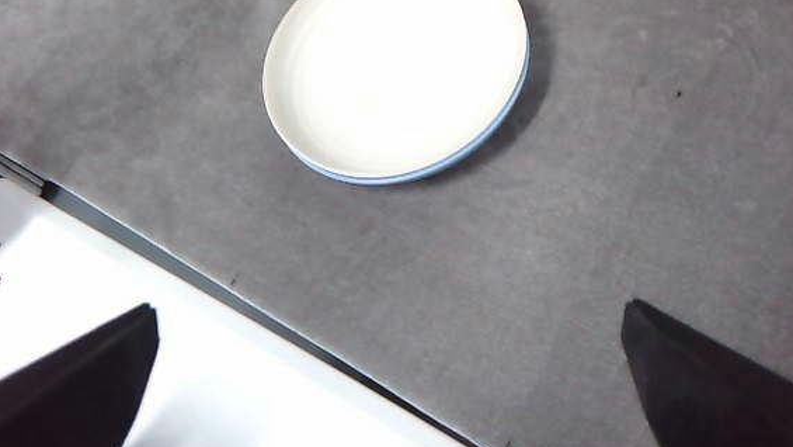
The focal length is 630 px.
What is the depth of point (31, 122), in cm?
61.3
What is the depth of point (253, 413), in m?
0.40
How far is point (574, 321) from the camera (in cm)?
36.8
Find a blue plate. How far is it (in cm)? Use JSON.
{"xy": [491, 122], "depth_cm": 42.0}
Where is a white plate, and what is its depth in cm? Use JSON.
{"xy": [393, 61], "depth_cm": 49.8}
